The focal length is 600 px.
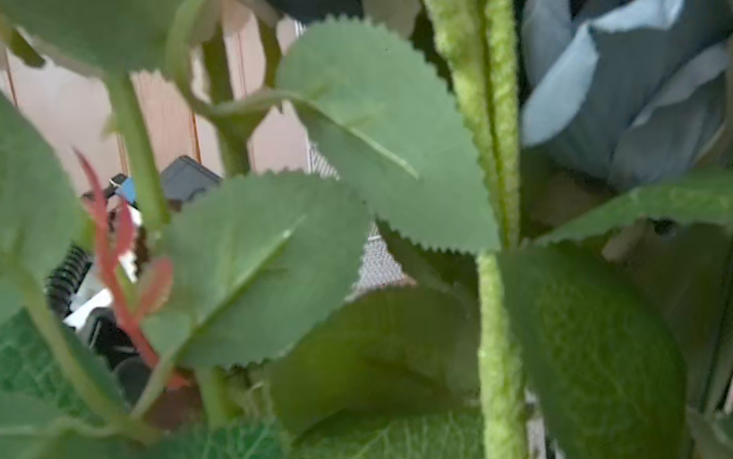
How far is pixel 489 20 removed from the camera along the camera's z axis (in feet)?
0.259

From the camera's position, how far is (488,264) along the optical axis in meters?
0.085

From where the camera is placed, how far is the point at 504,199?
3.28 inches

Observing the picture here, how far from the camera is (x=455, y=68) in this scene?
0.081 meters

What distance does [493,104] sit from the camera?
8.1 centimetres

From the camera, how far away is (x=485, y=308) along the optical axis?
0.085m
